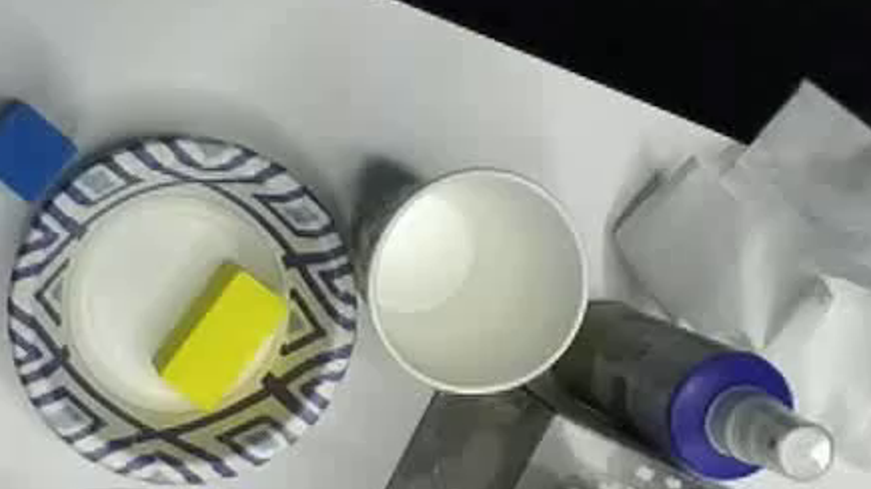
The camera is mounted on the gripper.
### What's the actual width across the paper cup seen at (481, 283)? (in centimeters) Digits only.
9.2

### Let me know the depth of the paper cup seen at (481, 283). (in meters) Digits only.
0.599

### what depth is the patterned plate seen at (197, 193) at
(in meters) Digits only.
0.651

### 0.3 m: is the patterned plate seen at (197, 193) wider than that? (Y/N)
N

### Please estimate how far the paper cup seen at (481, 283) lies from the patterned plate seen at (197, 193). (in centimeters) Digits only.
13.6

